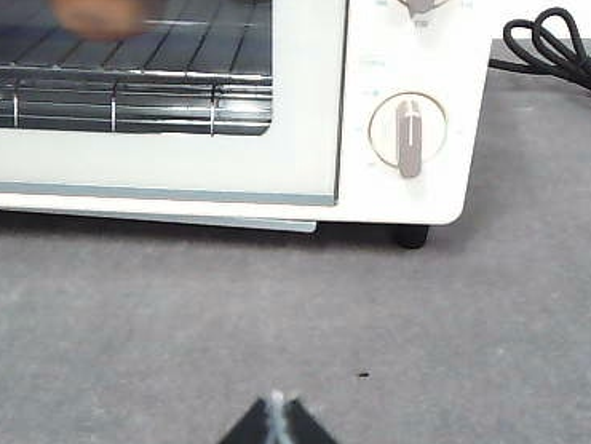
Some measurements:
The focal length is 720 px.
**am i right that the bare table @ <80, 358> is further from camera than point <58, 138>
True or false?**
False

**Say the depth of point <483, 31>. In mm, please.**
About 323mm

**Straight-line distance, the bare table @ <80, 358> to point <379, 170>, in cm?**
About 16.7cm

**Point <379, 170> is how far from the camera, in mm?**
About 357mm

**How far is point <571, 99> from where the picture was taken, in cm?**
About 61.5cm

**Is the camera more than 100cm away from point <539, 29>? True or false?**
False

